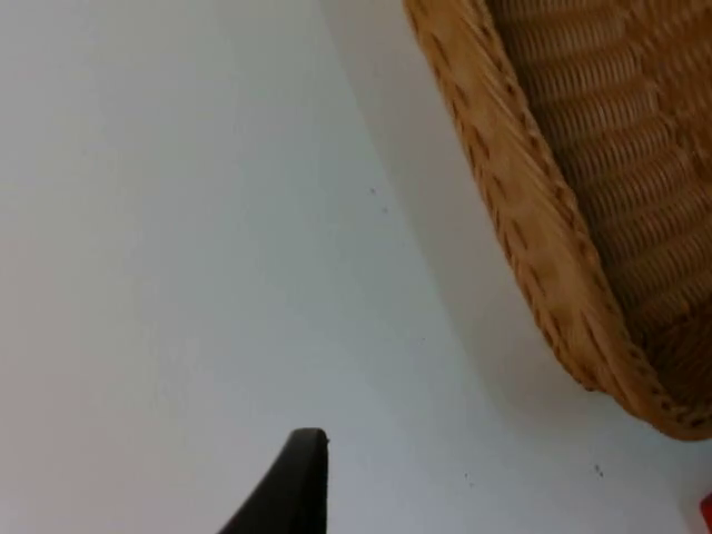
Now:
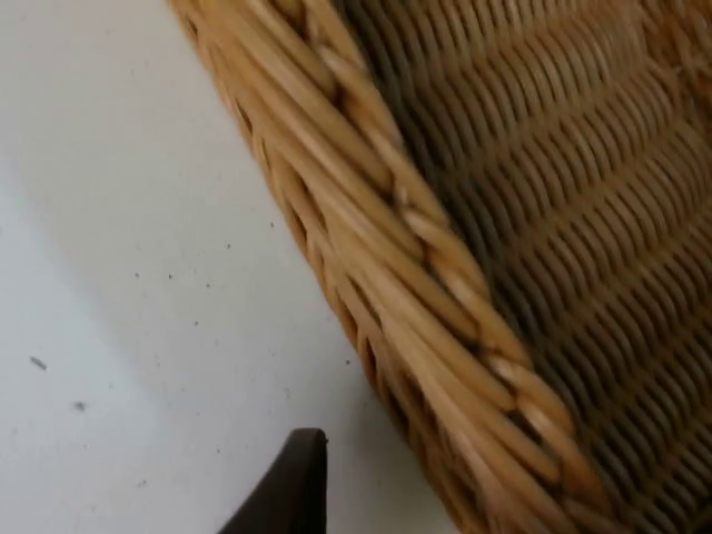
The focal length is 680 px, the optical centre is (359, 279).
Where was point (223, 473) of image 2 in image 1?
[431, 262]
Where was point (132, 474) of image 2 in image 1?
[396, 251]
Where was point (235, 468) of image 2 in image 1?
[436, 261]
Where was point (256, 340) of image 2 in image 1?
[449, 210]
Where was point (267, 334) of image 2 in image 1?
[453, 209]
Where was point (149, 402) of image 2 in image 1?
[404, 224]
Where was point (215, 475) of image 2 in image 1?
[428, 261]
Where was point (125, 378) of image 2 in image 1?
[395, 212]
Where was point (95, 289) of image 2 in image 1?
[386, 173]
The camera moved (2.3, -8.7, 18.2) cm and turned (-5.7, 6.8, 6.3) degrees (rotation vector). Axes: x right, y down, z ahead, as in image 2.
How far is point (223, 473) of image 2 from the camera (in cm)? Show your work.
Same point in image 1: (431, 262)
Lens distortion: small
With the camera's turn undone = (431, 262) rotated by (5.7, -6.8, -6.3) degrees = (344, 191)
Shift in y = 191 − 473 = -282 px
Pixels from centre = 191 − 279 = -88 px
Depth = (focal length × move down − pixels from centre × move ahead) / shift = (680 × (-8.7) − (-88) × 18.2) / (-282) = (-5916 − (-1601.6)) / (-282) = -4314.4 / (-282) = 15.3 cm
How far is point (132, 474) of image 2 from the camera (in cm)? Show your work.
Same point in image 1: (396, 251)
Lens distortion: small
With the camera's turn undone = (396, 251) rotated by (5.7, -6.8, -6.3) degrees = (308, 183)
Shift in y = 183 − 474 = -291 px
Pixels from centre = 183 − 279 = -96 px
Depth = (focal length × move down − pixels from centre × move ahead) / shift = (680 × (-8.7) − (-96) × 18.2) / (-291) = (-5916 − (-1747.2)) / (-291) = -4168.8 / (-291) = 14.3 cm
